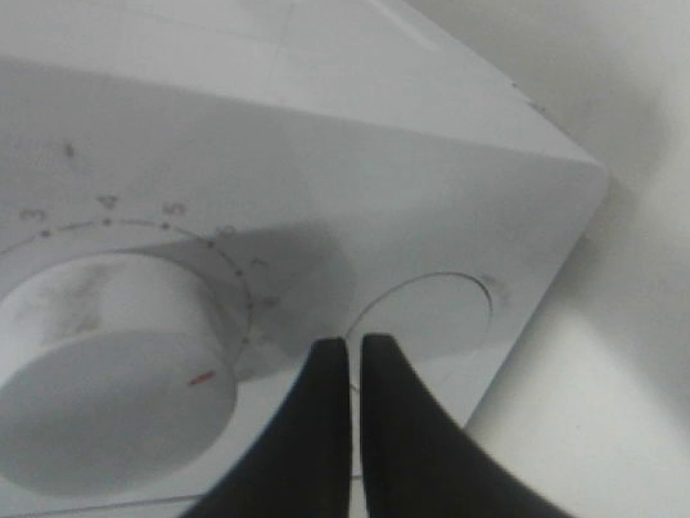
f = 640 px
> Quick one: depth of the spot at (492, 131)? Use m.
Roughly 0.125 meters from the viewpoint.
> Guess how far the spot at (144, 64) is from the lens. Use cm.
That's 9.1 centimeters.
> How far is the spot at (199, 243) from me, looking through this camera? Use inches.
It's roughly 4.1 inches from the lens.
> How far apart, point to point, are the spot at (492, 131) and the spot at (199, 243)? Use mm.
Around 61 millimeters, point to point.
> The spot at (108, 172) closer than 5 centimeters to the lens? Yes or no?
no
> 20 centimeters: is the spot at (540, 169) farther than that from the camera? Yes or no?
no
